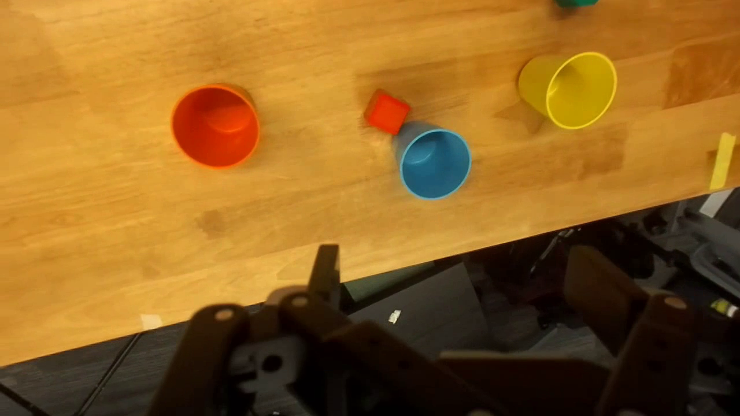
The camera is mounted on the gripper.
**Question:** is the spot at pixel (417, 164) closer than 0.79 m to the camera
**Answer:** yes

**Question:** is the spot at pixel (522, 132) closer than 0.37 m to the camera
**Answer:** no

**Question:** is the spot at pixel (604, 21) closer than 0.2 m to the camera
**Answer:** no

